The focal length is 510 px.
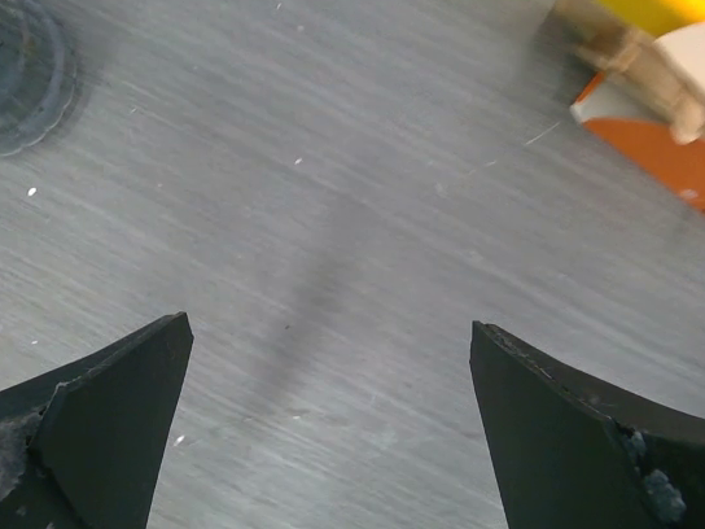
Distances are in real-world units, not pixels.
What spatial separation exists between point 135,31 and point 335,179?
0.544ft

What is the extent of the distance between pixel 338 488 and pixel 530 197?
227mm

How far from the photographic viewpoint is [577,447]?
86 millimetres

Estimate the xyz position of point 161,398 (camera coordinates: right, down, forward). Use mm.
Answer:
(-49, 34, 127)

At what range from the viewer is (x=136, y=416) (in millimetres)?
111

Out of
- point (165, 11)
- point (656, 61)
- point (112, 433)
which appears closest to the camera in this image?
point (112, 433)

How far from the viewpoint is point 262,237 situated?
32.8 centimetres

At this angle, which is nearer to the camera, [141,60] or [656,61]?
[656,61]

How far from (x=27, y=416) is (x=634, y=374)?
357 millimetres

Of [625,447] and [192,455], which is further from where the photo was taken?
[192,455]

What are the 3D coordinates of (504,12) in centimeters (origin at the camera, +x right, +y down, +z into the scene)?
(10.5, -17.3, 35.2)

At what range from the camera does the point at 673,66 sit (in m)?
0.25

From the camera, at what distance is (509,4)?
0.35 m

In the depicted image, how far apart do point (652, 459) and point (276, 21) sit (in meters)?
0.34

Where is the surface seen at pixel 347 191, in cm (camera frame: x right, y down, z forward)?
(-0.3, -4.8, 33.4)

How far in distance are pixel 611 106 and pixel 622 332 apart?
146mm

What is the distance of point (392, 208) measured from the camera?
33.5 cm

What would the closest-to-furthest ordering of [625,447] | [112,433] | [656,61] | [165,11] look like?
[625,447], [112,433], [656,61], [165,11]

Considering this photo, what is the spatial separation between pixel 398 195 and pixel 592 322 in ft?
0.51

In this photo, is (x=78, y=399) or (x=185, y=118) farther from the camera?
(x=185, y=118)

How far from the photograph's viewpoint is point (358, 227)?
0.33m

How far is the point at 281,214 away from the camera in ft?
1.08

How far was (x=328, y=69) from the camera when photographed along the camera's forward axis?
340 millimetres
